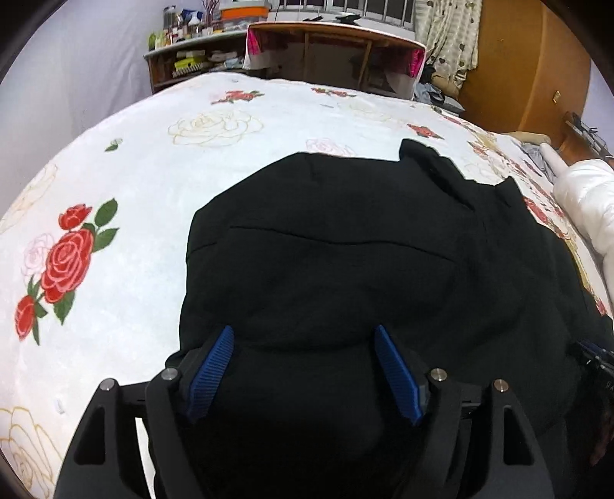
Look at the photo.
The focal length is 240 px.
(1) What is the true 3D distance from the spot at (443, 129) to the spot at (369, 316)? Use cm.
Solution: 75.3 cm
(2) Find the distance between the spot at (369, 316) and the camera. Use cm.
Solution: 10.9 cm
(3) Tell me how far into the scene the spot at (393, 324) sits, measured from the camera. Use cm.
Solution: 11.3 cm
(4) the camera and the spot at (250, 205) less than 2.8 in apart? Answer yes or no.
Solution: No
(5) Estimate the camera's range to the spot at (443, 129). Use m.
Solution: 0.556 m
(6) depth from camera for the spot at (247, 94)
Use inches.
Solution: 20.9 in
